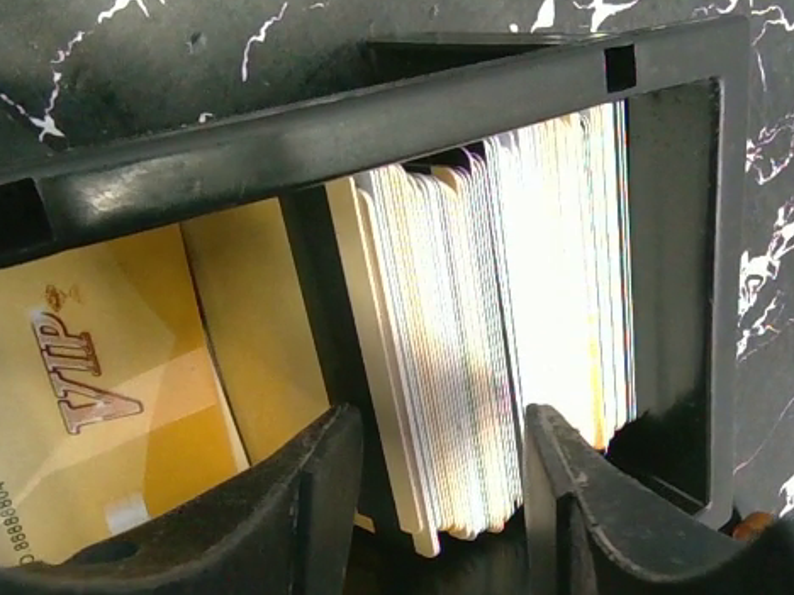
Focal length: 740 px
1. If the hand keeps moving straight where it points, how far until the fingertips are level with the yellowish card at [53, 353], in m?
0.011 metres
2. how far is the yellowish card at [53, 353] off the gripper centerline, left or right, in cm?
left: 7.8 centimetres
